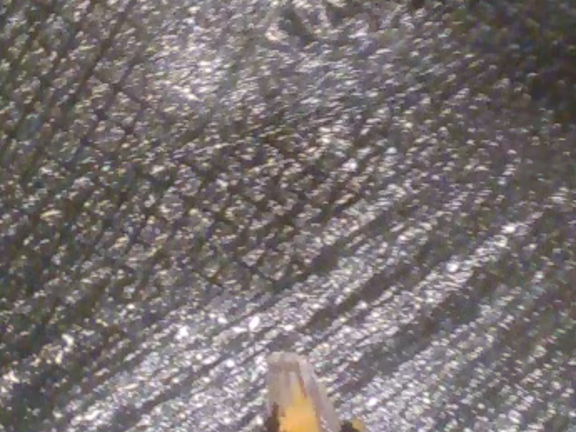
Need depth of the point at column 32, row 19 from the camera. Answer in inches. Answer: 11.4 inches
In the actual world, the point at column 491, row 142 is how far from the point at column 64, row 105? Answer in inches. Answer: 5.1 inches
how far away is the point at column 109, row 259 from the point at column 184, row 27
Answer in inches. Answer: 2.8 inches
dist the point at column 32, row 19 to the point at column 531, row 376? Answer in inches. Answer: 7.5 inches
